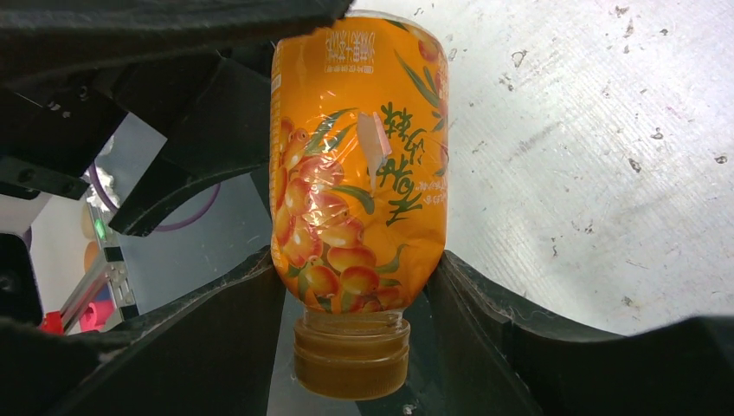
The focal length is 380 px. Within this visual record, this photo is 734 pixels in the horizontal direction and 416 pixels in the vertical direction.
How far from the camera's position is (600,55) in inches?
10.86

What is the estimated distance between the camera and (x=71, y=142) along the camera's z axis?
0.495 ft

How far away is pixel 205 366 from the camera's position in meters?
0.069

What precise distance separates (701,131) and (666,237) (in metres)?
0.072

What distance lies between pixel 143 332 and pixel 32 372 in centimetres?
2.8

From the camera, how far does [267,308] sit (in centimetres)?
11.3

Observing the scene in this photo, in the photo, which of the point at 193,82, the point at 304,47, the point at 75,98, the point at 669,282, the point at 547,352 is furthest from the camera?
the point at 669,282

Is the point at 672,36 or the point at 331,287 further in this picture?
the point at 672,36

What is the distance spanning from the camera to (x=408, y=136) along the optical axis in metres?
0.107

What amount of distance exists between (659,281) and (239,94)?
290mm

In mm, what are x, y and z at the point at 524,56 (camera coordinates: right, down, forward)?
(131, -123, 306)

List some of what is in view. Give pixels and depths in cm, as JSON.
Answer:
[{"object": "bottle", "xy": [359, 173], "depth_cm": 10.3}, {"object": "orange cap", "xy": [350, 355], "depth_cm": 10.7}]

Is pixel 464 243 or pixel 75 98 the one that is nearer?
pixel 75 98

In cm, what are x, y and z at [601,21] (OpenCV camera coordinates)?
(17.6, -13.8, 27.6)

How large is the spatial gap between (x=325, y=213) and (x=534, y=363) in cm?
6.3

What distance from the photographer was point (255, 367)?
3.99 inches

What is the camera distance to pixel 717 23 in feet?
0.788

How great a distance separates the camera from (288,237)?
0.109 meters
